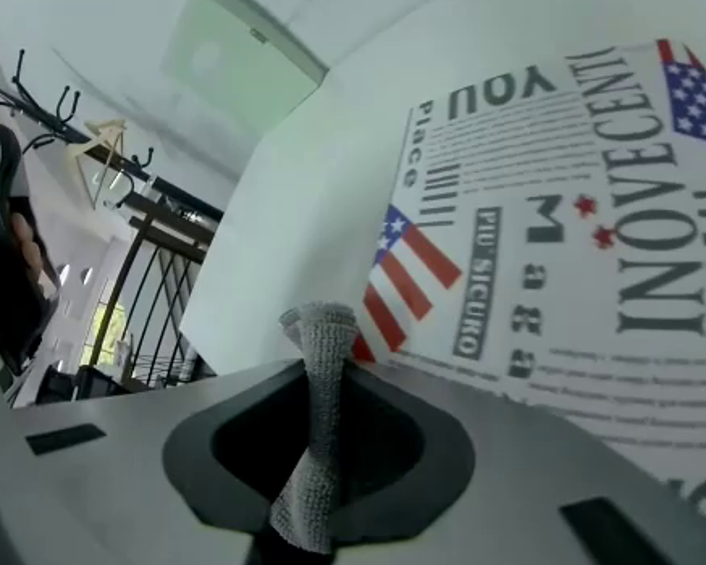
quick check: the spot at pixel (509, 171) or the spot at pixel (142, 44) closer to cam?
spot at pixel (509, 171)
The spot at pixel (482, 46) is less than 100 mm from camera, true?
No.
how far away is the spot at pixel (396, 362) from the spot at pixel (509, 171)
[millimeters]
93
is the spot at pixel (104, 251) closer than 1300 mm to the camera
No.
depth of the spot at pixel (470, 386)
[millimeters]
80
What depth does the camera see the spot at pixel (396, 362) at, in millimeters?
102
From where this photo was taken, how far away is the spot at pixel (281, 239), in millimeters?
276
